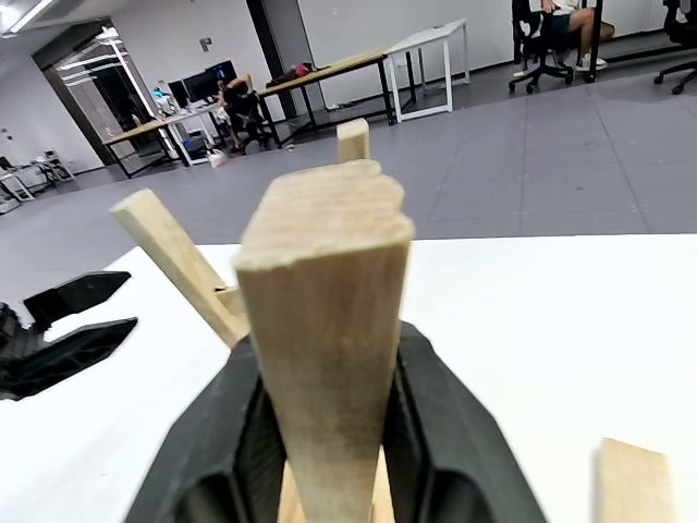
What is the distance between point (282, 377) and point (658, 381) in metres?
0.332

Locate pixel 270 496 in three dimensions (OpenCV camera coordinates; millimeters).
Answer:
(-14, 41, 66)

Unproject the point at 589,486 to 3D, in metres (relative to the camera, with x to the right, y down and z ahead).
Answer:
(0.166, 0.131, 0.221)

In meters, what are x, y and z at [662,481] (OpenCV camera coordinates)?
(0.198, 0.117, 0.199)

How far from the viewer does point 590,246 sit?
385 millimetres

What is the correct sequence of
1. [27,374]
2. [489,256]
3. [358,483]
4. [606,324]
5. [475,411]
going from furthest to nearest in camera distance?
[489,256] > [606,324] > [27,374] > [358,483] > [475,411]

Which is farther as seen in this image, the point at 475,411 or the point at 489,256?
the point at 489,256

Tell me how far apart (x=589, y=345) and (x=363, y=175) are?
0.326 meters

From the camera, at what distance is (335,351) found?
5.8 centimetres

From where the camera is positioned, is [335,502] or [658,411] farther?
[658,411]

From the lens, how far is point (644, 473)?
20.8cm

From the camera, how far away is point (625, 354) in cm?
28.3

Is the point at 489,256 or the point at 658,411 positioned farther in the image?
the point at 489,256

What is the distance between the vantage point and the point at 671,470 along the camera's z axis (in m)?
0.213

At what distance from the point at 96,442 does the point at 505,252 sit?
550mm

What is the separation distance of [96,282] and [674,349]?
1.616ft

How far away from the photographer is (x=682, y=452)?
0.218 metres

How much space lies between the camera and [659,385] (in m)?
0.256

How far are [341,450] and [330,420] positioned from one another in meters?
0.011

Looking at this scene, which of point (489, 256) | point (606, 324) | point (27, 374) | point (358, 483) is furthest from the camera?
point (489, 256)

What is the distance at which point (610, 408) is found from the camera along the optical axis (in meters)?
0.256

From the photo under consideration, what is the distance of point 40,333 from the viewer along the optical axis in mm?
266

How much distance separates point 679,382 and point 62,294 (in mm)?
502
